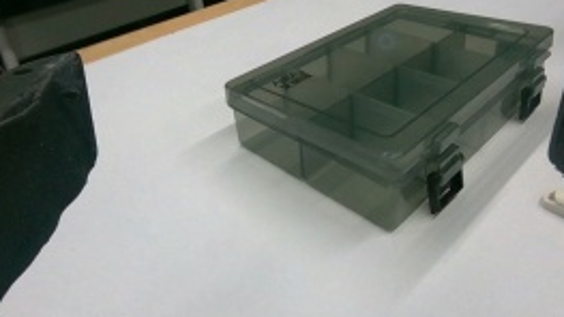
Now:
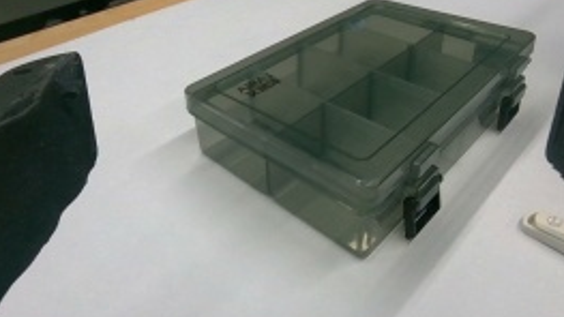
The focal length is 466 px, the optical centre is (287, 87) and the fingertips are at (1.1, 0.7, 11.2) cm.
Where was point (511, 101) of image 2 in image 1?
[531, 92]
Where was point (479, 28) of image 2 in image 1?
[498, 26]
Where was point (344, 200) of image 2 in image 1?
[371, 175]
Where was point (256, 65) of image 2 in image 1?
[289, 64]
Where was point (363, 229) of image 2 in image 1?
[390, 205]
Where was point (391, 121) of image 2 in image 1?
[414, 106]
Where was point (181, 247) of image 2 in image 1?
[222, 225]
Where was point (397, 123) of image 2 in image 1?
[420, 107]
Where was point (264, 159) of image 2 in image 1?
[298, 143]
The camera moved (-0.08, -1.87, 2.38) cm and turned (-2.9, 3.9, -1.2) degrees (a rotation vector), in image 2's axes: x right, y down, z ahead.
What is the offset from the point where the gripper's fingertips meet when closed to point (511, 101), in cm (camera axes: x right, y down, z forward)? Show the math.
In image 1: (531, 92)
Lens distortion: small
Corrected for the turn = (531, 92) rotated by (2.9, -3.9, 1.2) degrees = (492, 73)
Shift in y = 73 - 101 = -28 px
Pixels from centre = 73 - 87 = -14 px
Depth = (focal length * move down - pixels from centre * move ahead) / shift = (466 * (-1.87) - (-14) * 2.38) / (-28) = (-871.42 - (-33.32)) / (-28) = -838.1 / (-28) = 29.9 cm
Right of the camera = (x - centre x) * depth / focal length = (511 - 287) * 29.9 / 466 = 14.4 cm
Down from the camera = (y - centre y) * depth / focal length = (101 - 87) * 29.9 / 466 = 0.9 cm
Offset = (right, down, depth) - fingertips = (14.4, 0.9, 29.9) - (1.1, 0.7, 11.2) = (13.3, 0.2, 18.7) cm
Between the fingers? no
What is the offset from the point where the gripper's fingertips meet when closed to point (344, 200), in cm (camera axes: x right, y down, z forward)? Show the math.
In image 1: (371, 175)
Lens distortion: small
Corrected for the turn = (371, 175) rotated by (2.9, -3.9, 1.2) degrees = (336, 151)
Shift in y = 151 - 200 = -49 px
Pixels from centre = 151 - 87 = 64 px
Depth = (focal length * move down - pixels from centre * move ahead) / shift = (466 * (-1.87) - 64 * 2.38) / (-49) = (-871.42 - 152.32) / (-49) = -1023.74 / (-49) = 20.9 cm
Right of the camera = (x - centre x) * depth / focal length = (344 - 287) * 20.9 / 466 = 2.6 cm
Down from the camera = (y - centre y) * depth / focal length = (200 - 87) * 20.9 / 466 = 5.1 cm
Offset = (right, down, depth) - fingertips = (2.6, 5.1, 20.9) - (1.1, 0.7, 11.2) = (1.5, 4.4, 9.7) cm
Between the fingers? no
